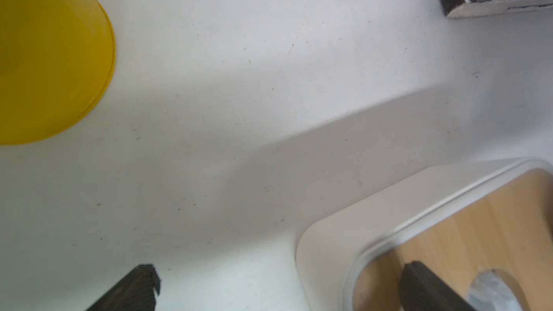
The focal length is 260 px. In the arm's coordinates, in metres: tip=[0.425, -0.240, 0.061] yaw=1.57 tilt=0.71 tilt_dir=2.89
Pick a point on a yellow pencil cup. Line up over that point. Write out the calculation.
Yellow pencil cup: at (13, 49)
Spot straight below the gripper: (261, 245)
Offset right in the picture ≈ -0.088 m
Offset up in the picture ≈ 0.069 m
Picture right, in the arm's axes = (cos(yaw), sin(yaw)) = (cos(1.57), sin(1.57)) = (0.001, 1.000)
Picture up, in the arm's axes = (-sin(yaw), cos(yaw)) = (-1.000, 0.001)
Move = offset right × picture right + offset up × picture up = -0.088 × (0.001, 1.000) + 0.069 × (-1.000, 0.001) = (-0.069, -0.088) m
Goal = tip + move = (0.425, -0.240) + (-0.069, -0.088) = (0.356, -0.328) m
Length of the move = √((-0.069)² + (-0.088)²) = 0.112 m
Lined up before moving (within 0.02 m)? 0.112 ≥ 0.02, so no
